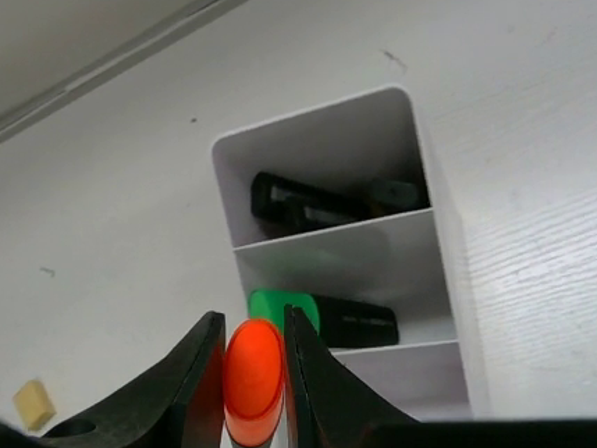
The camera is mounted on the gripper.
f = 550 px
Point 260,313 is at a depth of 10 in.
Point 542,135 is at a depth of 13 in.
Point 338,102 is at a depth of 9 in.
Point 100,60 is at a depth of 21 in.
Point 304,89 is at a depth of 16 in.
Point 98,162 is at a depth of 19 in.
